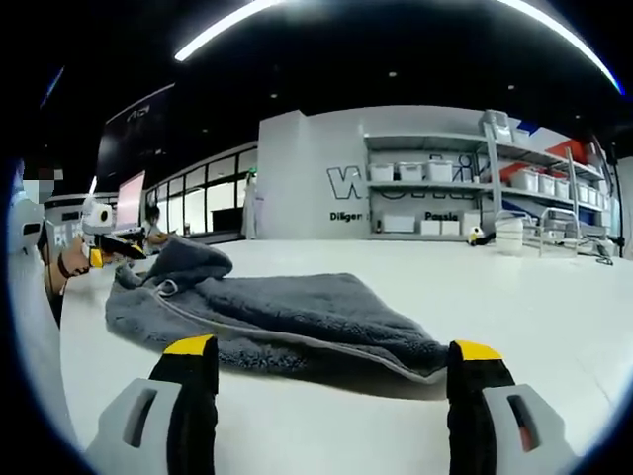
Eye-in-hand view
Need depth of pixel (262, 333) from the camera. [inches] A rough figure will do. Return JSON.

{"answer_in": 6}

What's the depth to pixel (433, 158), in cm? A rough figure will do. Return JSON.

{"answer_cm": 232}

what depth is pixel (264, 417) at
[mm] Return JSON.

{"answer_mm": 87}

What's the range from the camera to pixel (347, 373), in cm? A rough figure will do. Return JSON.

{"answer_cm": 13}

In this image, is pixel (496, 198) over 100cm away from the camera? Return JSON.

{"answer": true}

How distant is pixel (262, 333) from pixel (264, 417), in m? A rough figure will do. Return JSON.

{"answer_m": 0.07}

